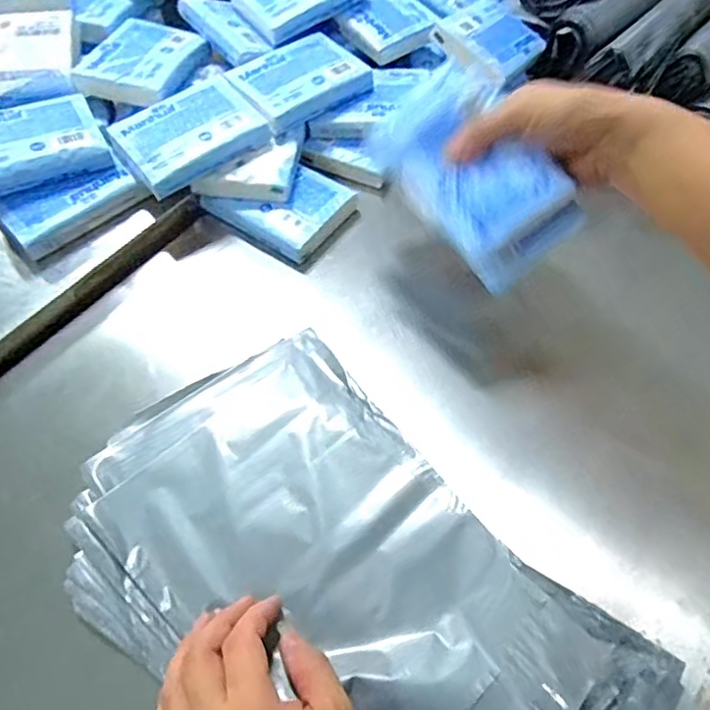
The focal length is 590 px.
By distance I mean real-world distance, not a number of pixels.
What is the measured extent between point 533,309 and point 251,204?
0.873 ft

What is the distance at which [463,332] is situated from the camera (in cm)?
53.3

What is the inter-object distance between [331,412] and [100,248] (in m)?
0.249

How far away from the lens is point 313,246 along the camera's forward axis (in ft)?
1.718

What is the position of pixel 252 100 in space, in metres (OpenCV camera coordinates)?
(-0.090, -0.225, 0.541)

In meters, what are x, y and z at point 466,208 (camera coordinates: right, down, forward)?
(0.078, -0.102, 0.416)

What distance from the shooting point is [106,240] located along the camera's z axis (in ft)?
1.702

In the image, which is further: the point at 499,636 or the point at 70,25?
the point at 70,25

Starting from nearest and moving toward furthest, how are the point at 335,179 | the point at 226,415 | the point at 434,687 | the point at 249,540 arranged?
the point at 434,687
the point at 249,540
the point at 226,415
the point at 335,179

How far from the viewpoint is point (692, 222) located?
361 millimetres

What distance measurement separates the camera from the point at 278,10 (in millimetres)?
593

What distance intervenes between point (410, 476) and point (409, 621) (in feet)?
0.311

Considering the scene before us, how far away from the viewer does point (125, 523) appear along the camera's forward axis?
394 mm

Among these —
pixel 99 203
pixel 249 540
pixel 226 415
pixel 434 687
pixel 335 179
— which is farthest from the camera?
pixel 335 179

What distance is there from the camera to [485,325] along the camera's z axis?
529mm

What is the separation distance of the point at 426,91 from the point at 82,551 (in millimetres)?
477

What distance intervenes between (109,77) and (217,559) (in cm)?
42.9

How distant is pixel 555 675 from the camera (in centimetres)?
32.0

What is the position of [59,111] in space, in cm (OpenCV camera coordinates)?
(-25.1, -20.6, 52.5)

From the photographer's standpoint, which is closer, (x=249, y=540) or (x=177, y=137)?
(x=249, y=540)

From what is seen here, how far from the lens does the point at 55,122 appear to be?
516 millimetres

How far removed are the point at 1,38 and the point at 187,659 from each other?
561 mm

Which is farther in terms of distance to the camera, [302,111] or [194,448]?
[302,111]
